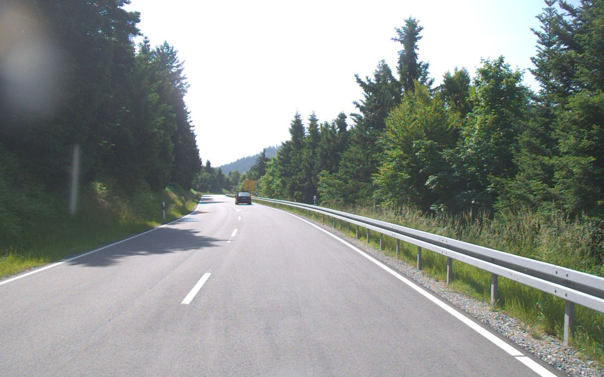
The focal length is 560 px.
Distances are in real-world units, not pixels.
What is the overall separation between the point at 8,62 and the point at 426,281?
19.8m

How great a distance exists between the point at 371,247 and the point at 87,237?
966 centimetres

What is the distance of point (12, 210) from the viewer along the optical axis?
17978 millimetres

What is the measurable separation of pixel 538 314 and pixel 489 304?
1.34m

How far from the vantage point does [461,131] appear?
1261 inches

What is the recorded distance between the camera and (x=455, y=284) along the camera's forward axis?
30.7 ft

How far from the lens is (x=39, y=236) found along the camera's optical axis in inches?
699

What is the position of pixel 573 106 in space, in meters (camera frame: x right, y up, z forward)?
(7.64, 2.19, 15.84)

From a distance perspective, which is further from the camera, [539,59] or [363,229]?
[539,59]

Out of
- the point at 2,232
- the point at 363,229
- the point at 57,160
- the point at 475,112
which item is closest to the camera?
the point at 2,232

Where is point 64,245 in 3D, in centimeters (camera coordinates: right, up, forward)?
(-717, -164, 1710)

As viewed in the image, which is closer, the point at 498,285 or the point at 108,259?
the point at 498,285

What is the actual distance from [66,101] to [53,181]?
312 cm

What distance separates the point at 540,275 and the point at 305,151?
237 ft

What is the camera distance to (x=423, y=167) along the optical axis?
3435 centimetres

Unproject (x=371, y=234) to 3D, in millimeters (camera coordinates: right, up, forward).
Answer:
(2205, -1411, 17904)

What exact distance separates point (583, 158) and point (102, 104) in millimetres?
21241

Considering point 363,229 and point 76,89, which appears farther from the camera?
point 76,89

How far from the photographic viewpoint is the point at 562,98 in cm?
1826

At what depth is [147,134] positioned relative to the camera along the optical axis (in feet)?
129

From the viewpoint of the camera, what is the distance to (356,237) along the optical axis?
20.0 metres

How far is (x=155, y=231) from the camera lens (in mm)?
23864

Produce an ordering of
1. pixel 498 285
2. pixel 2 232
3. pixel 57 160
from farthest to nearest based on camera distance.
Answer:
pixel 57 160 → pixel 2 232 → pixel 498 285
